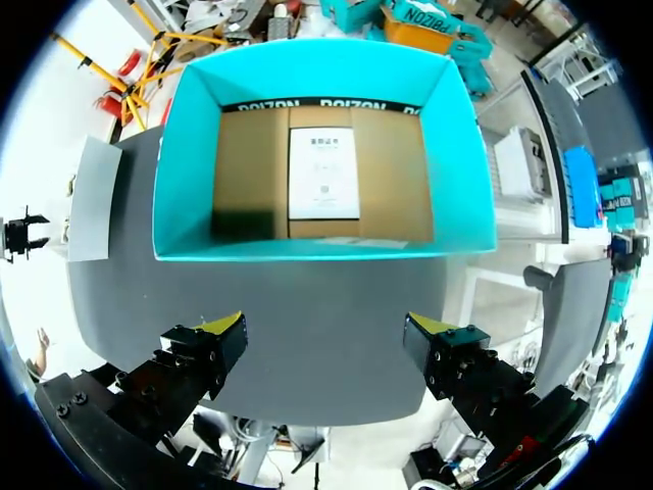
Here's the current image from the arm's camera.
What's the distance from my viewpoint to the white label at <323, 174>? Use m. 0.344 metres.
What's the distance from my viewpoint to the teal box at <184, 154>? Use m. 0.237 metres.
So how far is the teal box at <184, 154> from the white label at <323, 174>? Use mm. 223 millimetres.
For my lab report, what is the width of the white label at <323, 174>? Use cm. 11.2 centimetres.
